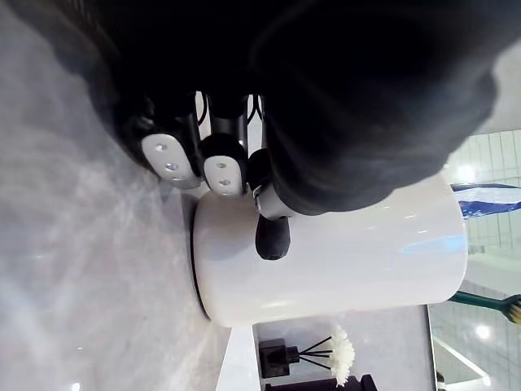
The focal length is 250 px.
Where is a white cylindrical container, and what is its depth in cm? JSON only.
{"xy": [393, 252], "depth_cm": 13.6}
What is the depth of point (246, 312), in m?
0.148
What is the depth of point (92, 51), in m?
0.074
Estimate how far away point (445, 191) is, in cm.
13.8
